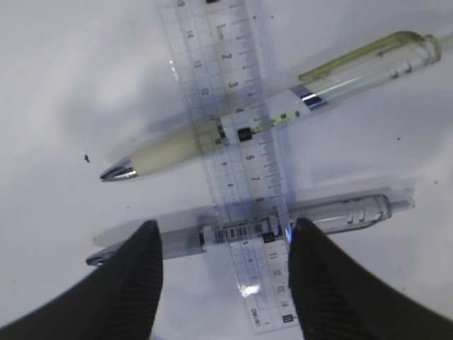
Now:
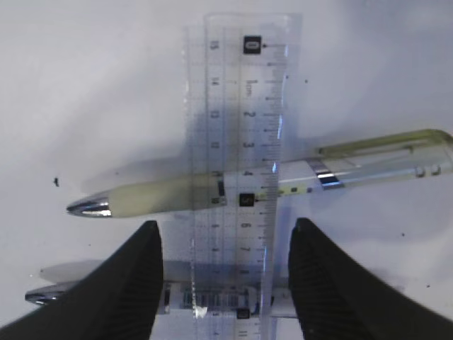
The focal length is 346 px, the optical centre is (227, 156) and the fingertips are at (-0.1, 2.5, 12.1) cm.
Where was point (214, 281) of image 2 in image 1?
[236, 213]
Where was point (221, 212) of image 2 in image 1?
[226, 150]
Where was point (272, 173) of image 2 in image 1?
[261, 105]
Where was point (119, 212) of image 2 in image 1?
[143, 171]
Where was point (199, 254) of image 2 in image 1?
[218, 192]
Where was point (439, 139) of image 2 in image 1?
[405, 39]
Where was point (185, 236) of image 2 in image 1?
[202, 178]
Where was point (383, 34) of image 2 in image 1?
out of view
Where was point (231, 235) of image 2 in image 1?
[240, 169]
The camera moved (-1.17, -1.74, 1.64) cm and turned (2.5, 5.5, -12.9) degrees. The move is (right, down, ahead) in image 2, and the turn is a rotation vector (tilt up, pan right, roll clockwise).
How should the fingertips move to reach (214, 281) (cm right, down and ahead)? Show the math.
Match in image 1: (236, 213)
Lens distortion: small
Without the rotation = (236, 213) rotated by (-2.5, -5.5, 12.9) degrees = (188, 226)
Parallax in y = 226 - 281 = -55 px
Pixels from centre = 226 - 156 = 70 px
Depth = (focal length · move down - pixels from centre · move ahead) / parallax = (346 · (-1.74) - 70 · 1.64) / (-55) = (-602.04 - 114.8) / (-55) = -716.84 / (-55) = 13.0 cm
Right of the camera = (x - centre x) · depth / focal length = (214 - 227) · 13.0 / 346 = -0.5 cm
Down from the camera = (y - centre y) · depth / focal length = (281 - 156) · 13.0 / 346 = 4.7 cm
From the fingertips = (right, down, depth) - fingertips = (-0.5, 4.7, 13.0) - (-0.1, 2.5, 12.1) = (-0.4, 2.2, 0.9) cm
Between the fingers? no
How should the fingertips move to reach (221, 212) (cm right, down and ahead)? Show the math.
Match in image 1: (226, 150)
Lens distortion: small
Without the rotation = (226, 150) rotated by (-2.5, -5.5, 12.9) degrees = (193, 161)
Parallax in y = 161 - 212 = -51 px
Pixels from centre = 161 - 156 = 5 px
Depth = (focal length · move down - pixels from centre · move ahead) / parallax = (346 · (-1.74) - 5 · 1.64) / (-51) = (-602.04 - 8.2) / (-51) = -610.24 / (-51) = 12.0 cm
Right of the camera = (x - centre x) · depth / focal length = (221 - 227) · 12.0 / 346 = -0.2 cm
Down from the camera = (y - centre y) · depth / focal length = (212 - 156) · 12.0 / 346 = 1.9 cm
From the fingertips = (right, down, depth) - fingertips = (-0.2, 1.9, 12.0) - (-0.1, 2.5, 12.1) = (-0.1, -0.6, -0.1) cm
Between the fingers? yes
